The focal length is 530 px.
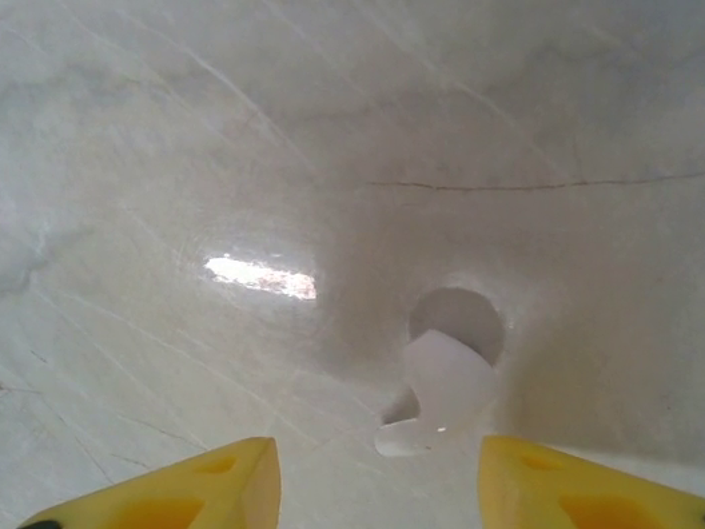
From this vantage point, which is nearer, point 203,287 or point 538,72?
point 538,72

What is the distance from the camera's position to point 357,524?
12.5 centimetres

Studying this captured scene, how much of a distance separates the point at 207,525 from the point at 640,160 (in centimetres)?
7.3

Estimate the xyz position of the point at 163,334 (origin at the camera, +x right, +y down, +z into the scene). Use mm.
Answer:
(-41, 15, 114)

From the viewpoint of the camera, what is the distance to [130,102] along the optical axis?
0.293ft

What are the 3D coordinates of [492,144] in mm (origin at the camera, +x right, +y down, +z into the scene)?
(20, -17, 74)

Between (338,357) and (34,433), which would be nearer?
(338,357)

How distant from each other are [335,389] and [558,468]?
46 mm

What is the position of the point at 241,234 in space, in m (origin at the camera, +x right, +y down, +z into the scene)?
(-0.020, -0.005, 0.095)

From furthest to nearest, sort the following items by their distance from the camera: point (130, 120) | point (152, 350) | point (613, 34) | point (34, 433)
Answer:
point (34, 433) → point (152, 350) → point (130, 120) → point (613, 34)

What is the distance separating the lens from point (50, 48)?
89 mm

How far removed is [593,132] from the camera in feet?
0.228

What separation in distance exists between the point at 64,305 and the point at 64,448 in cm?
5.4

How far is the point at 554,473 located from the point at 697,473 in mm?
37

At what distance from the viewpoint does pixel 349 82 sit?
0.250 ft

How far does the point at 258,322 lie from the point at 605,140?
6.9 cm

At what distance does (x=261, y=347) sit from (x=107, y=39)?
0.061 m

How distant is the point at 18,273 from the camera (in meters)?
0.119

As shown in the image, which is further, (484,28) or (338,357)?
(338,357)

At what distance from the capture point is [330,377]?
0.105 metres

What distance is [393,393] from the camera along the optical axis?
10.2 cm

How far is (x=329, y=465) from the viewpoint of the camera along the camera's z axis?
0.388 ft

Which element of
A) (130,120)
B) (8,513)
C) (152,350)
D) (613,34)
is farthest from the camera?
(8,513)
